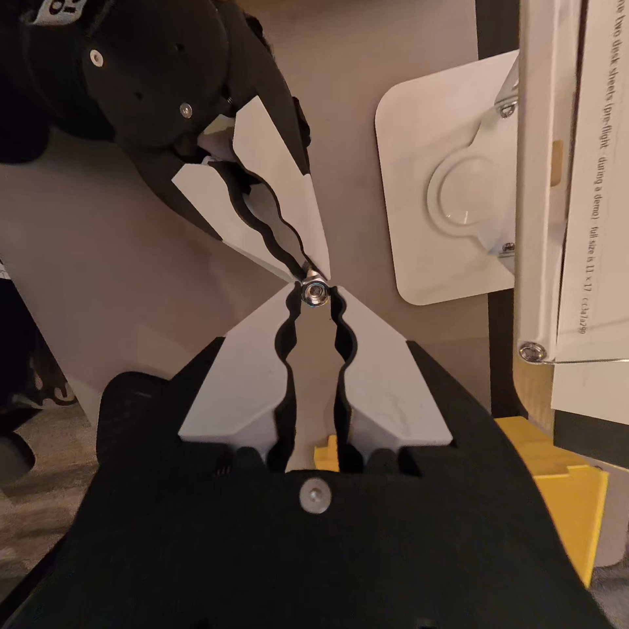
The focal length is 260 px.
> Is the spot at (390, 443) further away from the camera than the spot at (547, 122)?
1: No 2: Yes
1
> Distance of the spot at (181, 141) relative to the spot at (547, 122)?
1: 17.2 centimeters 2: 34.7 centimeters 3: 4.2 centimeters 4: 8.5 centimeters
1
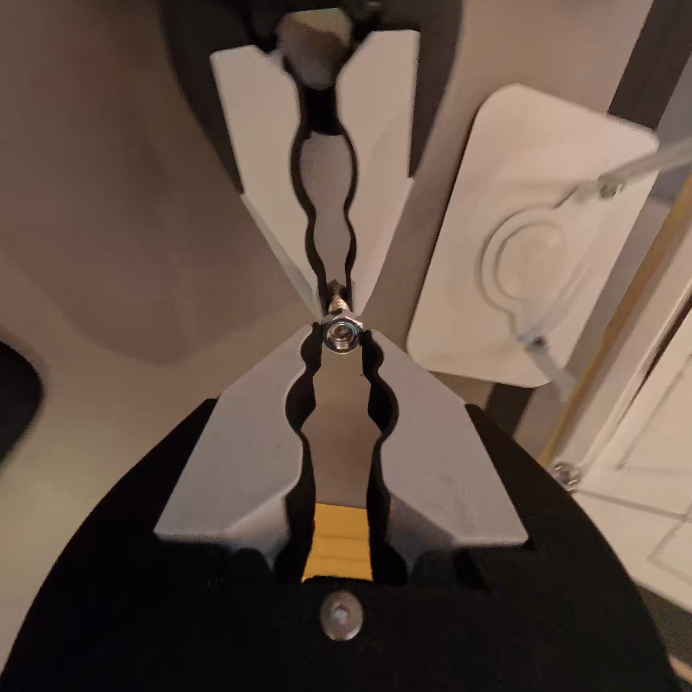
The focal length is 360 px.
> Is the spot at (455, 75) further away from the camera than the spot at (492, 440)?
1: Yes 2: No
1
> Distance of the spot at (677, 274) relative to the spot at (43, 266)?
1: 37.9 centimeters 2: 22.3 centimeters
1
